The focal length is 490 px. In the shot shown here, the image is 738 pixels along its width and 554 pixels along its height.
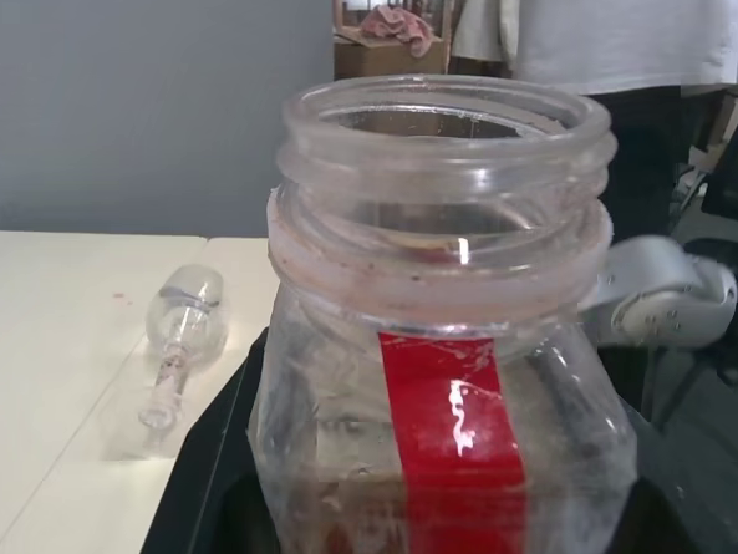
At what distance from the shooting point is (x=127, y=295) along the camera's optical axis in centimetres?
48.9

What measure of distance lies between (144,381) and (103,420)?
44mm

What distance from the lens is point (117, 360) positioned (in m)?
0.408

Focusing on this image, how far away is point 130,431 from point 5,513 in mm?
83

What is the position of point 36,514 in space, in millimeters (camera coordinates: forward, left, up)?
(288, 202, -145)

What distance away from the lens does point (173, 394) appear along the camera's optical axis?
32.9 centimetres

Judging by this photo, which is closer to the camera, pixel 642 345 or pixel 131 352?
pixel 642 345

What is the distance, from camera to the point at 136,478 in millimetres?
313

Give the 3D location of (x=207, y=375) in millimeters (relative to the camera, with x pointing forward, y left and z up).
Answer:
(399, 133, -81)

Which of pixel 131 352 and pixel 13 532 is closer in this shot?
pixel 13 532

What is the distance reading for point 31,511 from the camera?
0.953 ft

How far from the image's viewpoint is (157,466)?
32.2 centimetres

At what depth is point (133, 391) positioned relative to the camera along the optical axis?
37.8 centimetres

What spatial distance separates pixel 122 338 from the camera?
0.434 meters

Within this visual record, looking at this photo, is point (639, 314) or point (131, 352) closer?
point (639, 314)

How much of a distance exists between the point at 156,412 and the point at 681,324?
323mm

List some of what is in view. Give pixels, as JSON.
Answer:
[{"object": "person", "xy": [607, 34]}]

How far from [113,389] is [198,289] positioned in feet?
0.334
